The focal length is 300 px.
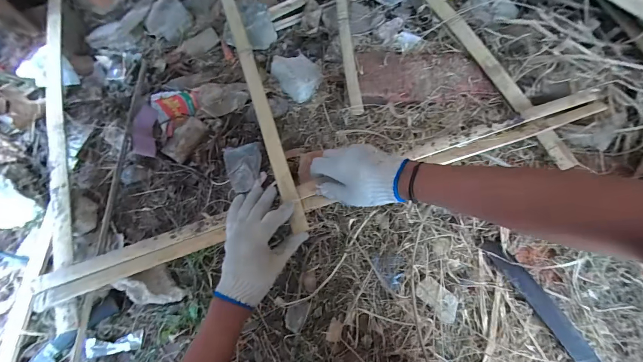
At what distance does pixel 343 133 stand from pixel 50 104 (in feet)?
1.92

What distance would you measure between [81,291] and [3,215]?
2.672 ft

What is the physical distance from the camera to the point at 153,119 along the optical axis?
0.61 m

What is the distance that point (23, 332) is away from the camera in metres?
0.46

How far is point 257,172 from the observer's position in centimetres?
55.5

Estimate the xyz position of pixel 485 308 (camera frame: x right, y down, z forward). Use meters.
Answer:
(0.261, 0.203, 0.477)

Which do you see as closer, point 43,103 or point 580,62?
point 580,62

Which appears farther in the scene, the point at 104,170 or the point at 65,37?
the point at 65,37

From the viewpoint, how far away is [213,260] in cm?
51.1

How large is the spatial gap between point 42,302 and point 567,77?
3.044ft

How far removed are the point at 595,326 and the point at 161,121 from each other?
0.84 m

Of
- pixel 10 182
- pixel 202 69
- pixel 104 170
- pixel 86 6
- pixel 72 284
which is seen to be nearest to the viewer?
pixel 72 284

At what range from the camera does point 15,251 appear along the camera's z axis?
52.7 cm

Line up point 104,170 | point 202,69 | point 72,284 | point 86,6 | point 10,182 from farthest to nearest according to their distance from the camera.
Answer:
point 86,6
point 202,69
point 104,170
point 10,182
point 72,284

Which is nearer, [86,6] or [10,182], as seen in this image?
[10,182]

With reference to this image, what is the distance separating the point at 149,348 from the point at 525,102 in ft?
2.50

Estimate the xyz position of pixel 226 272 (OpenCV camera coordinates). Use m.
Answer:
(-0.137, 0.131, 0.431)

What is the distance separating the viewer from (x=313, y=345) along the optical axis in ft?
1.51

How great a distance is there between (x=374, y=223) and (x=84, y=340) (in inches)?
19.90

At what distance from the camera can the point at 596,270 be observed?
1.559 feet

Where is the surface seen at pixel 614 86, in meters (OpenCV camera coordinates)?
(0.506, -0.163, 0.517)

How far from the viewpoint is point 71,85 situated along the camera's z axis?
640mm

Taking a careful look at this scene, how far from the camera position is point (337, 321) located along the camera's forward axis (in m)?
0.48
